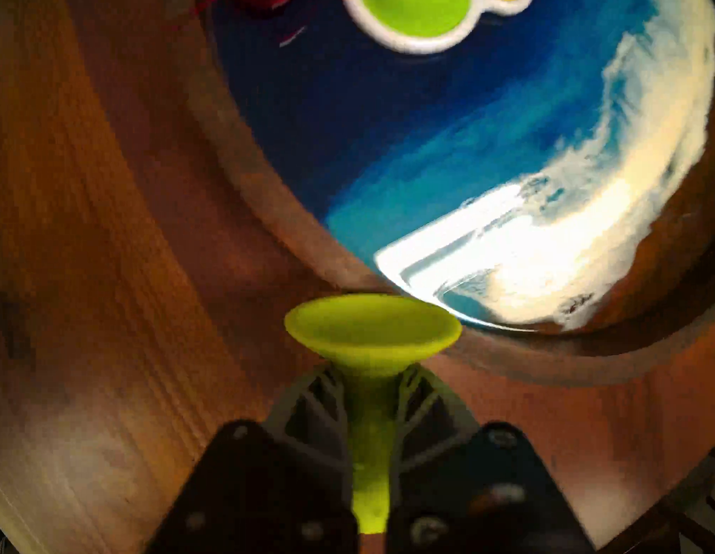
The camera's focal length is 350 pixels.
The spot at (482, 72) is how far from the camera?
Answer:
17.0 cm
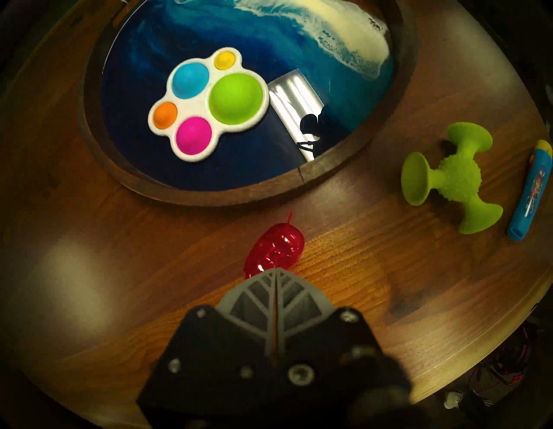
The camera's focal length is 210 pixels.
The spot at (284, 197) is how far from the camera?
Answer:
22.9 cm
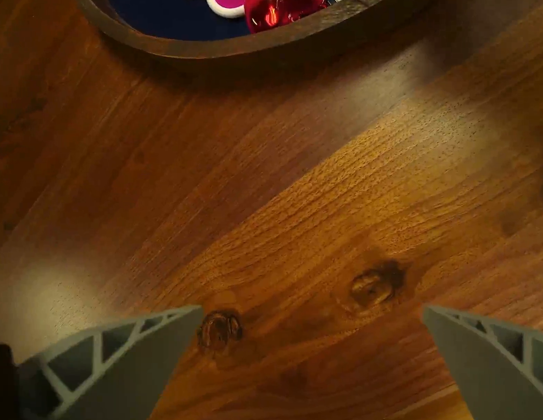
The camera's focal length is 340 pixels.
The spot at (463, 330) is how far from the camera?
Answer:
8.2 cm
